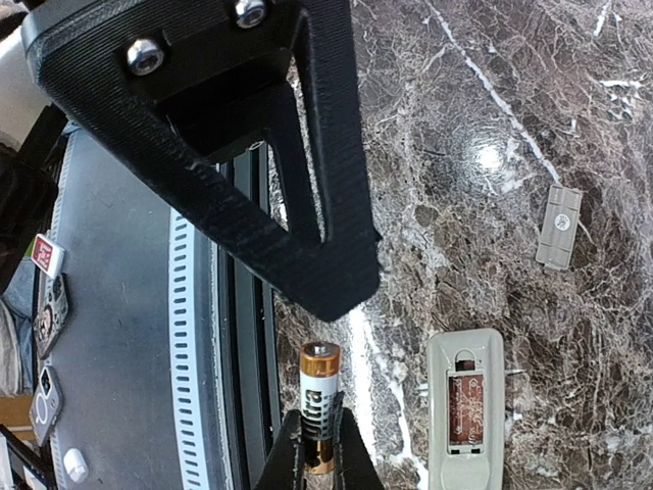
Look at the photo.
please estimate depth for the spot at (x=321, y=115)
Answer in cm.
6.5
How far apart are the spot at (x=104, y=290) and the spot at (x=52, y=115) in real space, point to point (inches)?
15.0
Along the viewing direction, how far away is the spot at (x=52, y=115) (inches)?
3.1
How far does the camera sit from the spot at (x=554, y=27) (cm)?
21.2
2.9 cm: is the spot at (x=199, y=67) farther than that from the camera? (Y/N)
Y.
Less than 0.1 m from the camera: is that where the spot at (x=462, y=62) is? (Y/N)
N.
